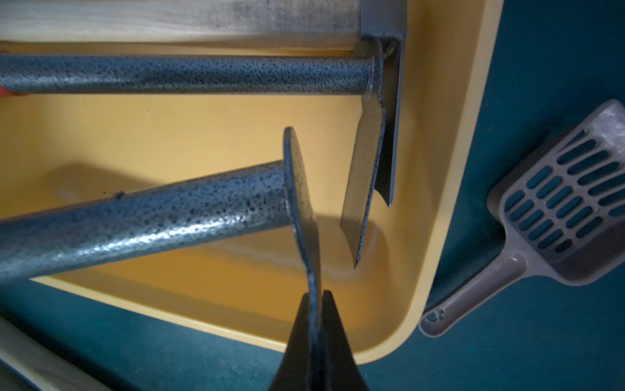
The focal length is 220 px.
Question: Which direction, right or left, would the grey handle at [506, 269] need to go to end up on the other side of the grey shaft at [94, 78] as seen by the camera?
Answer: left

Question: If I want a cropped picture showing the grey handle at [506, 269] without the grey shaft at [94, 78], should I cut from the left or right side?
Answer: left

